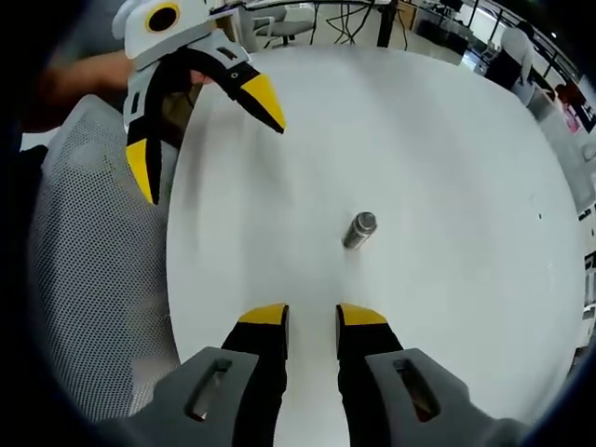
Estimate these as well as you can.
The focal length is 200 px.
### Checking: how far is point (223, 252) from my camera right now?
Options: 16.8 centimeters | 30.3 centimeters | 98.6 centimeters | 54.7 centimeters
16.8 centimeters

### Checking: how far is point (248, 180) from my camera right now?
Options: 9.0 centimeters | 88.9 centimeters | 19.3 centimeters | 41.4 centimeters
19.3 centimeters

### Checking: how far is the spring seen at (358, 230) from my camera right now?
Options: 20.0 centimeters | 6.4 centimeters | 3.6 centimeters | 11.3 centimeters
11.3 centimeters

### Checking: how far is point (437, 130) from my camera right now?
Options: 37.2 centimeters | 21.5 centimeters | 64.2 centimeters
21.5 centimeters

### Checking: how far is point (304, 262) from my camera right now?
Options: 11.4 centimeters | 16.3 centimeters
16.3 centimeters

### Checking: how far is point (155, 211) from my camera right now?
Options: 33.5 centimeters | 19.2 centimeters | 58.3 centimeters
19.2 centimeters

